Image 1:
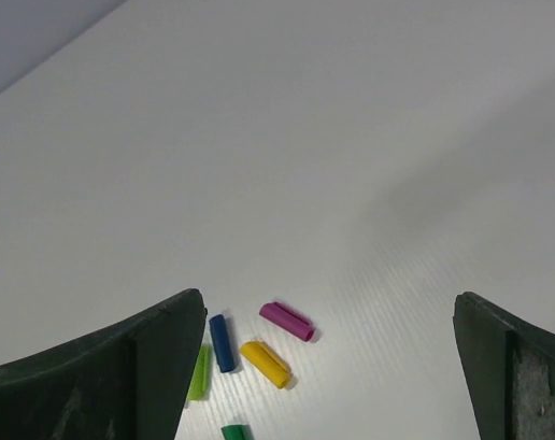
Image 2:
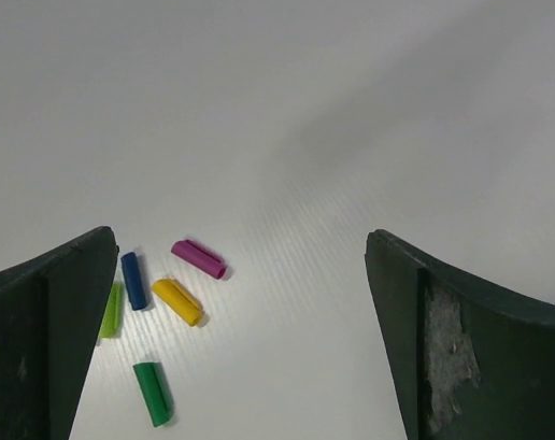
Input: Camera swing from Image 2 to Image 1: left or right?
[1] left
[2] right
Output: [1] left
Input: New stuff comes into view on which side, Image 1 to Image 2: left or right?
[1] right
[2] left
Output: [1] right
